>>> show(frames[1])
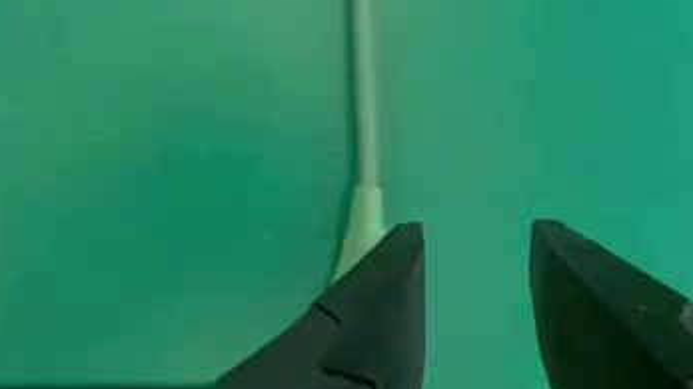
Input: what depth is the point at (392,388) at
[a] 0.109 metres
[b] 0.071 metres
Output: [b] 0.071 metres
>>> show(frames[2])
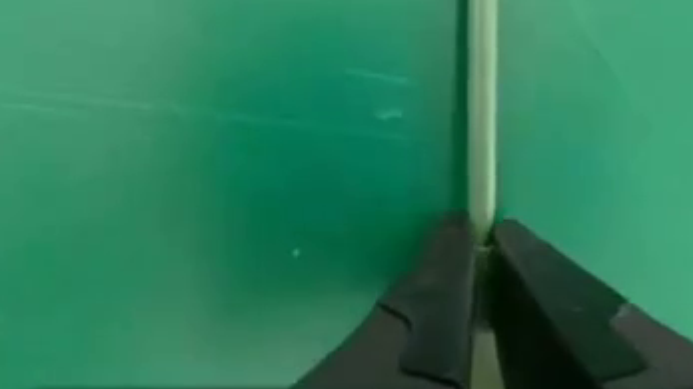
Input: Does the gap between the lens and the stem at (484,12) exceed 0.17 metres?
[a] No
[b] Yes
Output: [a] No
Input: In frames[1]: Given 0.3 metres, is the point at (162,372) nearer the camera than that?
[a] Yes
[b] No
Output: [a] Yes
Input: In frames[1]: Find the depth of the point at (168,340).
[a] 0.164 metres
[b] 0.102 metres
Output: [a] 0.164 metres
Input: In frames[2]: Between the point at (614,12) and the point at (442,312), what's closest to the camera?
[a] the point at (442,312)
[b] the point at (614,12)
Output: [a] the point at (442,312)
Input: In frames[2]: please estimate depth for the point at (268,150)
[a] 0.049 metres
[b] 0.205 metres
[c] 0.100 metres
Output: [c] 0.100 metres
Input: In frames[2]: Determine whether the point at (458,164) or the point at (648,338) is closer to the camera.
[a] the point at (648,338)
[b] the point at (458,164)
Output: [a] the point at (648,338)
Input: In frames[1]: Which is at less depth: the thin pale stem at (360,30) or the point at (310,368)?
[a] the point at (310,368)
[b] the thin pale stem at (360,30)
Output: [a] the point at (310,368)
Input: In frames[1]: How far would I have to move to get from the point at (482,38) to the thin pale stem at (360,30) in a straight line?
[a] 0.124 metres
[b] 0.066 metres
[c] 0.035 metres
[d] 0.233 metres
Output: [c] 0.035 metres
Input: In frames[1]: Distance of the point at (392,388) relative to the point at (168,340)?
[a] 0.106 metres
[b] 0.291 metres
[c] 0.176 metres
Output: [a] 0.106 metres
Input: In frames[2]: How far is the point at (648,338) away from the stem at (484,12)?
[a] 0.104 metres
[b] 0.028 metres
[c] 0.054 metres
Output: [c] 0.054 metres
